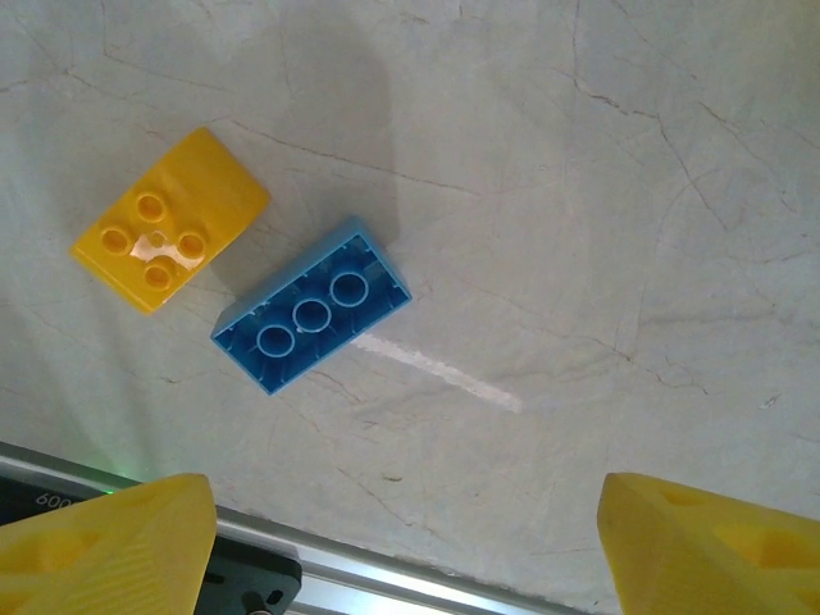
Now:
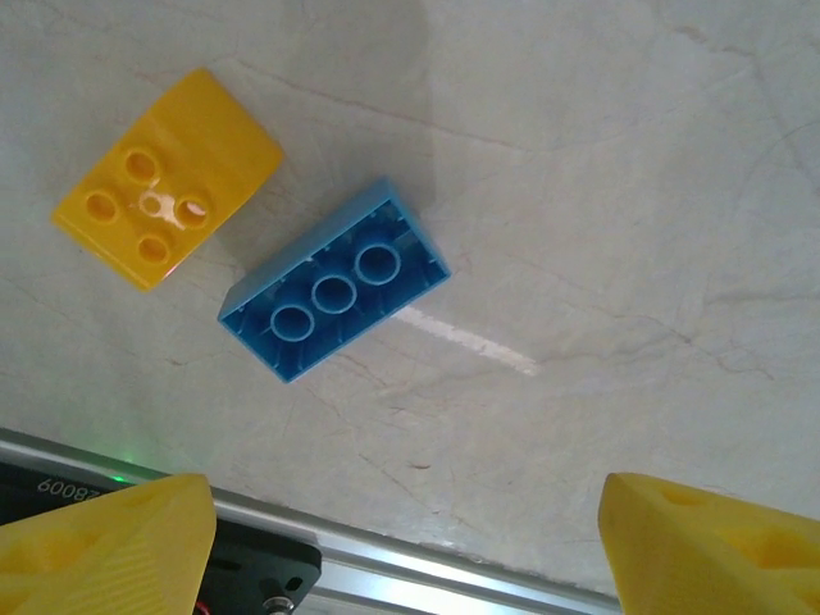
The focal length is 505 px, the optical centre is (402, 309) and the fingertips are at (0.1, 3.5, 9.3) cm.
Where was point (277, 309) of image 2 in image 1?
[262, 328]
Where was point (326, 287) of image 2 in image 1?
[305, 309]
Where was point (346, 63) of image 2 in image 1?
[323, 123]
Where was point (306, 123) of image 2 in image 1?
[289, 172]
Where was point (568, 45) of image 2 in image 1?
[505, 109]
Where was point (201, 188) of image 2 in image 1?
[200, 226]
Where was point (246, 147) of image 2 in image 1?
[238, 192]
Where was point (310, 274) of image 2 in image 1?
[292, 299]
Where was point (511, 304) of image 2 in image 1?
[469, 326]
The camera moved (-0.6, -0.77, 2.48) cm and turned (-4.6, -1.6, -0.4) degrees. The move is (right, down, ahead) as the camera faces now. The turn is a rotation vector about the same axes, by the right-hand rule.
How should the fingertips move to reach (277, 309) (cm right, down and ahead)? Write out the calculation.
In image 1: (262, 328)
Lens distortion: small
Without the rotation = (262, 328) rotated by (4.6, 1.6, 0.4) degrees = (277, 287)
Disparity in y = 287 - 309 = -22 px
Pixels from centre = 287 - 309 = -22 px
Depth = (focal length · move down - pixels from centre · move ahead) / disparity = (505 · (-0.77) - (-22) · 2.48) / (-22) = (-388.85 - (-54.56)) / (-22) = -334.29 / (-22) = 15.2 cm
Right of the camera = (x - centre x) · depth / focal length = (277 - 402) · 15.2 / 505 = -3.8 cm
Down from the camera = (y - centre y) · depth / focal length = (309 - 309) · 15.2 / 505 = 0.0 cm
From the fingertips = (right, down, depth) - fingertips = (-3.8, 0.0, 15.2) - (0.1, 3.5, 9.3) = (-3.9, -3.5, 5.9) cm
Would the fingertips close on that exact spot? no
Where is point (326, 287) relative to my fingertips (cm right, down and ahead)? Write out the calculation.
In image 1: (305, 309)
Lens distortion: small
Without the rotation = (305, 309) rotated by (4.6, 1.6, 0.4) degrees = (319, 268)
Disparity in y = 268 - 287 = -19 px
Pixels from centre = 268 - 309 = -41 px
Depth = (focal length · move down - pixels from centre · move ahead) / disparity = (505 · (-0.77) - (-41) · 2.48) / (-19) = (-388.85 - (-101.68)) / (-19) = -287.17 / (-19) = 15.1 cm
Right of the camera = (x - centre x) · depth / focal length = (326 - 402) · 15.1 / 505 = -2.3 cm
Down from the camera = (y - centre y) · depth / focal length = (287 - 309) · 15.1 / 505 = -0.7 cm
From the fingertips = (right, down, depth) - fingertips = (-2.3, -0.7, 15.1) - (0.1, 3.5, 9.3) = (-2.4, -4.2, 5.8) cm
Would the fingertips close on that exact spot? no
